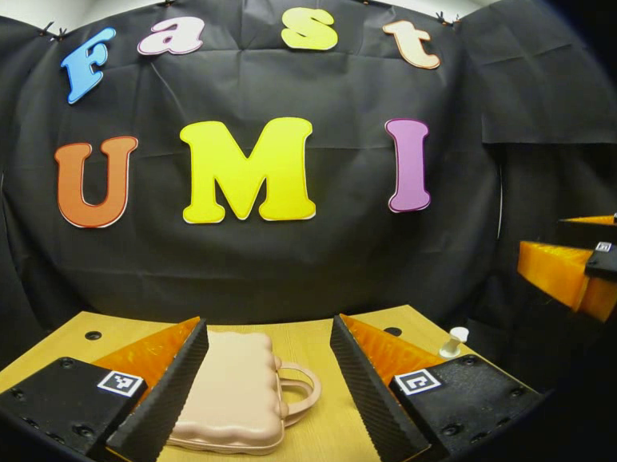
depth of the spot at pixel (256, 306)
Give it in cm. about 64.5 cm
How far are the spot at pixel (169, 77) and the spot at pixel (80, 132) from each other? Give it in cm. about 33.3 cm
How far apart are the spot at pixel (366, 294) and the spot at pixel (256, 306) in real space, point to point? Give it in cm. about 31.1 cm
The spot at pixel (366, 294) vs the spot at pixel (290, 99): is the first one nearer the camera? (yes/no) no
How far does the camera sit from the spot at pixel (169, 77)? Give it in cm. about 49.5 cm
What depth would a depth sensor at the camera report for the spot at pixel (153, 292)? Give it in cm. about 57.8 cm
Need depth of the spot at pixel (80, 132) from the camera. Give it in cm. about 46.0 cm
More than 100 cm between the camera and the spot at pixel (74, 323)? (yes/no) no
